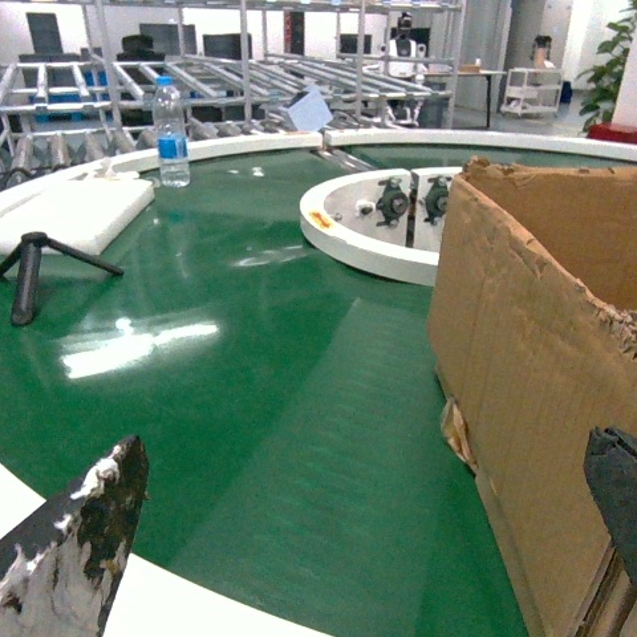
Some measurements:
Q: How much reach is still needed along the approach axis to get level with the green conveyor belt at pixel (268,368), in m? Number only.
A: 0.360
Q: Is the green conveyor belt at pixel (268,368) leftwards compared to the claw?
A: yes
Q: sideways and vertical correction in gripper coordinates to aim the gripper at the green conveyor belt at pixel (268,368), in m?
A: left 0.063 and down 0.230
